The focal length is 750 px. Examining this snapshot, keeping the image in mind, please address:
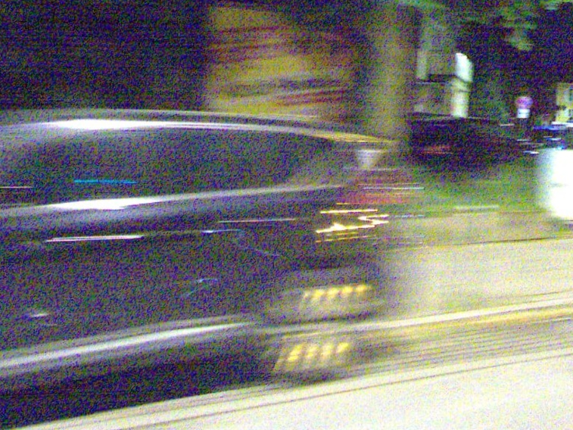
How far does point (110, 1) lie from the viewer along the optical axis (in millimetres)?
10030

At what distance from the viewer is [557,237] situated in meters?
10.9

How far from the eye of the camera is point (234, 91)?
59.4 feet

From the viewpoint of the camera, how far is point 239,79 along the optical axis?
713 inches

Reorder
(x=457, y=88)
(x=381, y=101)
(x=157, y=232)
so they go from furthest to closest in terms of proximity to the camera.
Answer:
(x=457, y=88)
(x=381, y=101)
(x=157, y=232)

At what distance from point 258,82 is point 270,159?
1359 centimetres

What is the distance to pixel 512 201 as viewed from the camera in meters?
11.0

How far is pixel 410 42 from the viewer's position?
33949mm

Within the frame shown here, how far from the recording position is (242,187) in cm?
467

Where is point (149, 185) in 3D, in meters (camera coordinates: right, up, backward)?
(-0.78, 0.17, -4.39)

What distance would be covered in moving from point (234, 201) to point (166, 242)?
0.50 metres

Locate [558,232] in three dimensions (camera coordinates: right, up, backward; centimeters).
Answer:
(417, -27, -1116)

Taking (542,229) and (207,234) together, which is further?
(542,229)

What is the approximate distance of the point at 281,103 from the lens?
59.7 ft

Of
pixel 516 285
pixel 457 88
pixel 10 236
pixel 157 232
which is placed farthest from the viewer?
pixel 457 88

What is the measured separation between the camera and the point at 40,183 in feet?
17.9

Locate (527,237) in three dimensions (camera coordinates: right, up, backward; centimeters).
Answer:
(353, -32, -1073)

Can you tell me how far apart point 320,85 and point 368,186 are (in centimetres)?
1345

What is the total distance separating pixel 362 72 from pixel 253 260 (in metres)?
7.96

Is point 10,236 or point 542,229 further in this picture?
point 542,229

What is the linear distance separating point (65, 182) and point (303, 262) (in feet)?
6.12

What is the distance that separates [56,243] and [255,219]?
112cm

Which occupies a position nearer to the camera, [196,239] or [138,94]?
[196,239]
